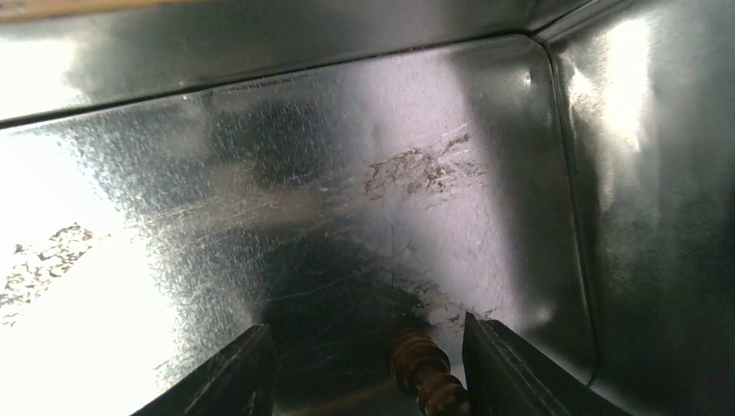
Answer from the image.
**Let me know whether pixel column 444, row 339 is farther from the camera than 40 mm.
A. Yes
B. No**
A.

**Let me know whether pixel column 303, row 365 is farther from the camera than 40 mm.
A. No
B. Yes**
B.

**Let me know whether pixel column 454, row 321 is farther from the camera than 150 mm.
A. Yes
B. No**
B.

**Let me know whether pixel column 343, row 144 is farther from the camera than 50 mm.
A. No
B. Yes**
B.

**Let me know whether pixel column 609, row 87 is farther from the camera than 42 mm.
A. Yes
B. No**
A.

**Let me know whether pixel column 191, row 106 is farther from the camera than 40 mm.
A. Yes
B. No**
A.

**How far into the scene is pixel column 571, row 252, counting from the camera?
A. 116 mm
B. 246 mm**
A.

